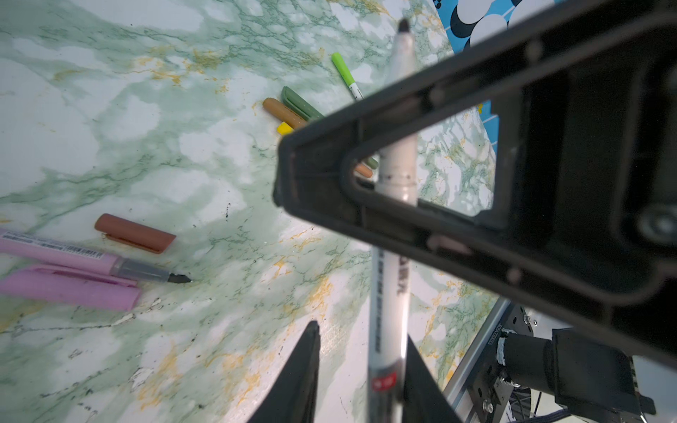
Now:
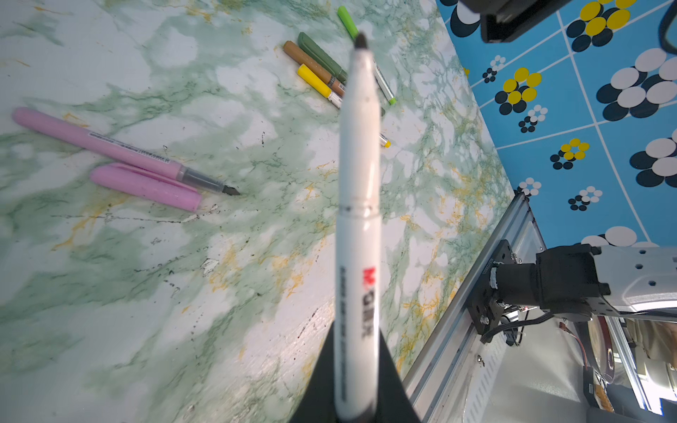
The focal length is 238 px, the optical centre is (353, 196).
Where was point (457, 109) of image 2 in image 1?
[466, 150]
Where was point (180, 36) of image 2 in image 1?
[140, 104]
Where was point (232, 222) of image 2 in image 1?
[178, 318]
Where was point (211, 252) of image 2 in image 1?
[145, 359]
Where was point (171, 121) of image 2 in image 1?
[116, 202]
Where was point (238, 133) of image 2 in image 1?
[197, 208]
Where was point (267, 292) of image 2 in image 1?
[212, 402]
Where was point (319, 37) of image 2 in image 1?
[308, 87]
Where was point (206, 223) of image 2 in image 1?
[143, 323]
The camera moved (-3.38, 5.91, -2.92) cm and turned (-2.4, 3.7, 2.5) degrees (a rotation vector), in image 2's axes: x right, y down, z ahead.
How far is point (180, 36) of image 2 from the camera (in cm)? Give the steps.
Match in image 1: (140, 104)
Lens distortion: small, but non-square pixels can throw off triangulation
Estimated depth ≈ 19.9 cm
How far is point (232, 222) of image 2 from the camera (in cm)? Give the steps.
Match in image 1: (178, 318)
Lens distortion: small, but non-square pixels can throw off triangulation
Estimated depth ≈ 19.2 cm
